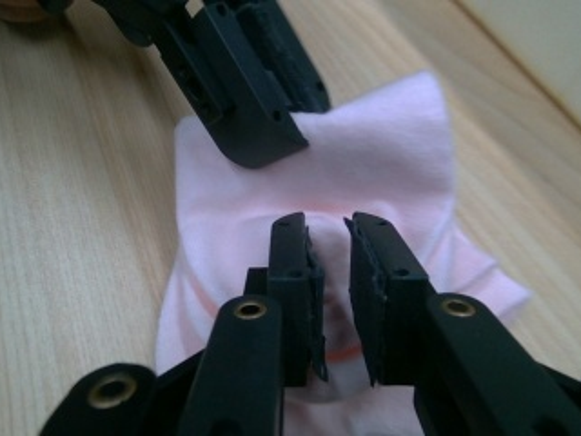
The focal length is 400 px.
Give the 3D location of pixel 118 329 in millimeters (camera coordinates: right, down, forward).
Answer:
(-49, 32, 112)

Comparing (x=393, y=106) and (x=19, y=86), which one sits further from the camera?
(x=19, y=86)

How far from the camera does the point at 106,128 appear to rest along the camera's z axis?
147 mm

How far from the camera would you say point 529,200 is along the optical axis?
148mm

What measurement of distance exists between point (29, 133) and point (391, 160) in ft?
0.423

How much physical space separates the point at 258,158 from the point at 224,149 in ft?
0.035

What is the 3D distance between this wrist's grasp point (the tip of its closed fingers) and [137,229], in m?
0.062

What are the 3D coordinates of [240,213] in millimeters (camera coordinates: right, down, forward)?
(-13, -1, 105)

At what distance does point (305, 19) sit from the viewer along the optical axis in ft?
0.625

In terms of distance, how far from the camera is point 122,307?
0.115 metres

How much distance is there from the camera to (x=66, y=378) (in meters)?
0.105

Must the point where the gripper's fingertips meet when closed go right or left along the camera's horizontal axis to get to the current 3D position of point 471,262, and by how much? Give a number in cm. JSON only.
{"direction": "right", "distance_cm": 4.6}

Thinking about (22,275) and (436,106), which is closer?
(436,106)

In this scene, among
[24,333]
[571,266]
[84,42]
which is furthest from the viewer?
[84,42]

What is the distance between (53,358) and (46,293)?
0.064ft

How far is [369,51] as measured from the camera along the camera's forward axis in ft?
0.598

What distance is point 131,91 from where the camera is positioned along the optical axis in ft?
0.516

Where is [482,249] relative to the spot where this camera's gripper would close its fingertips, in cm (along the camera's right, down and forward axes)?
(5.6, 0.5, 2.3)

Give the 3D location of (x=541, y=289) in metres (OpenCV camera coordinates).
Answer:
(0.084, 0.024, 0.130)

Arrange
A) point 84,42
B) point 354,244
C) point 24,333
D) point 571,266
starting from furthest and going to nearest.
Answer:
point 84,42 → point 571,266 → point 24,333 → point 354,244

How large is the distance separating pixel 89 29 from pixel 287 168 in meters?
0.134

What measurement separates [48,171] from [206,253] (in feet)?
0.246

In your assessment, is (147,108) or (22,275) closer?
(22,275)

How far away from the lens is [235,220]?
4.10 inches

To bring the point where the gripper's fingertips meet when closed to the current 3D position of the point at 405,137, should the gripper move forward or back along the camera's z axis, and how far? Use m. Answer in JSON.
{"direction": "back", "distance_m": 0.019}

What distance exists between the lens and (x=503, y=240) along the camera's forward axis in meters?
0.138

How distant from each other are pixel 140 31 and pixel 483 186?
0.127m
